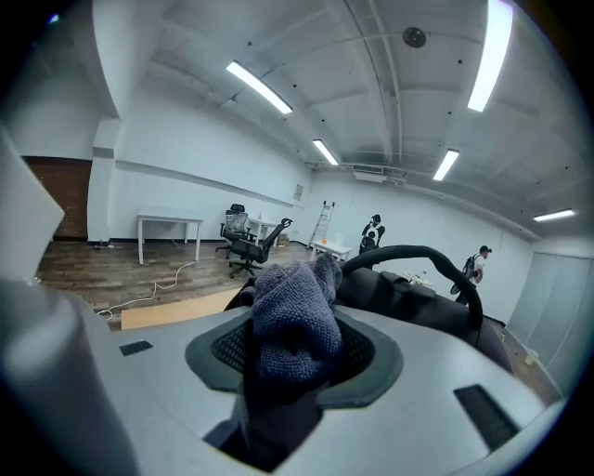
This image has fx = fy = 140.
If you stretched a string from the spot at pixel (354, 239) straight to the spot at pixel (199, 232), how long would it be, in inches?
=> Approximately 163.5 inches.
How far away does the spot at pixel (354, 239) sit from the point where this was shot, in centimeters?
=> Approximately 430.1 centimeters.
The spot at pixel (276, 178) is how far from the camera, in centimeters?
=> Approximately 405.3 centimeters.
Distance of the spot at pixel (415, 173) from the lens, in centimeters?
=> Approximately 269.8 centimeters.
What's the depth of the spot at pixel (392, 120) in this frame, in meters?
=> Approximately 1.990 meters.
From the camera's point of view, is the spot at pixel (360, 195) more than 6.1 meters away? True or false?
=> False.
